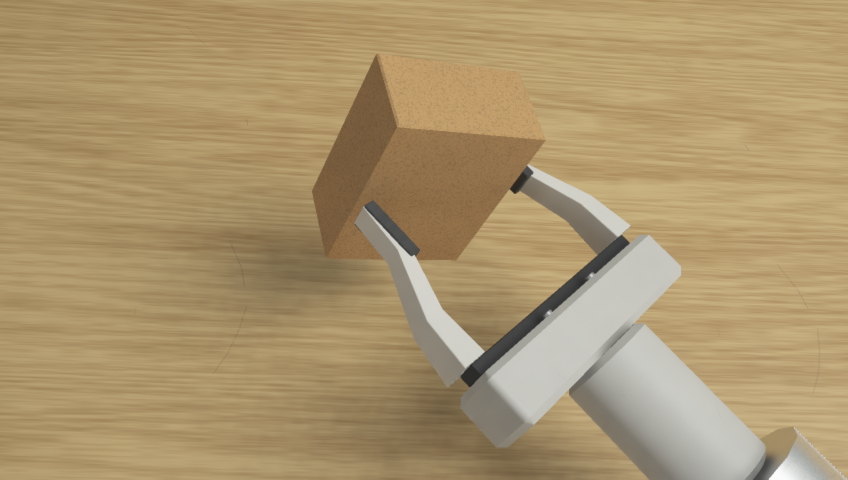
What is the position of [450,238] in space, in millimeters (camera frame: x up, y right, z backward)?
(1, 12, -410)

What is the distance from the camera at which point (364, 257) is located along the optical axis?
0.406 metres

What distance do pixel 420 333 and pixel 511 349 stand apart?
0.036 meters

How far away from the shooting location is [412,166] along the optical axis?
35.4cm

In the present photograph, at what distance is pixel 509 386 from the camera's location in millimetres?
322

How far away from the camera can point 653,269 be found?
389mm

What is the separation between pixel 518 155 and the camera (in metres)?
0.366

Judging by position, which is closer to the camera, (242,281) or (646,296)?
(646,296)

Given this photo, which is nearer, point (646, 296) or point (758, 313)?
point (646, 296)

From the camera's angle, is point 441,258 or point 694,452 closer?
point 694,452

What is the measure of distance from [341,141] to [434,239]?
0.211ft

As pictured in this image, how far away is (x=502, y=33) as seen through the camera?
1.980 ft

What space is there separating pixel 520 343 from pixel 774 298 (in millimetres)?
233

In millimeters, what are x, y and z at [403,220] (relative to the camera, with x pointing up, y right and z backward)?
(9, -9, -387)

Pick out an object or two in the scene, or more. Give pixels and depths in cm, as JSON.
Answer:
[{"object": "box", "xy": [425, 155], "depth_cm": 35.0}]

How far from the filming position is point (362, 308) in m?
0.478

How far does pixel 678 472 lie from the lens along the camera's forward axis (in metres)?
0.339

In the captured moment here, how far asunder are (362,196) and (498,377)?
3.81 inches
